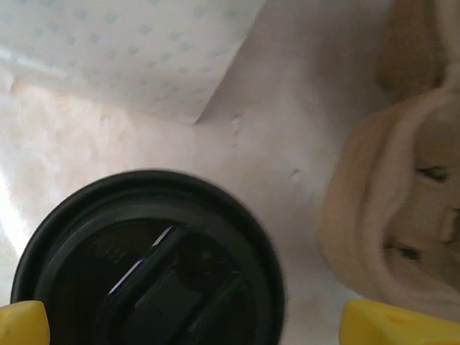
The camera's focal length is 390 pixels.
left or right of the jaws: the takeout coffee @ [148, 287] For alignment with the takeout coffee @ [148, 287], the direction of travel is left.
How much more forward travel do the fingers need to be level with the takeout coffee @ [148, 287]? Moving straight along its axis, the tool tip reaches the level of the takeout coffee @ [148, 287] after 0.025m.
